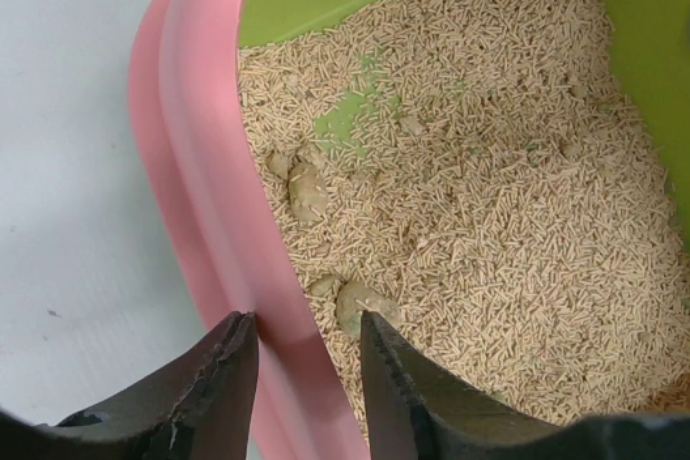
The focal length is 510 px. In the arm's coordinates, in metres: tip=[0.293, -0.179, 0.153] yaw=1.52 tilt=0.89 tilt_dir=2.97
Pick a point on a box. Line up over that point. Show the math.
Box: at (262, 209)
Spot straight below the gripper: (307, 322)
Error right in the image ≈ -0.015 m
Error up in the image ≈ 0.030 m
Image right, in the arm's axes = (cos(yaw), sin(yaw)) = (cos(1.52), sin(1.52)) = (0.051, 0.999)
Image up, in the arm's axes = (-sin(yaw), cos(yaw)) = (-0.999, 0.051)
Move = error right × image right + error up × image up = -0.015 × (0.051, 0.999) + 0.030 × (-0.999, 0.051) = (-0.031, -0.013) m
New position = tip + move = (0.293, -0.179) + (-0.031, -0.013) = (0.262, -0.192) m
Length of the move = √((-0.031)² + (-0.013)²) = 0.034 m
Lined up already (within 0.02 m)? 0.034 ≥ 0.02, so no
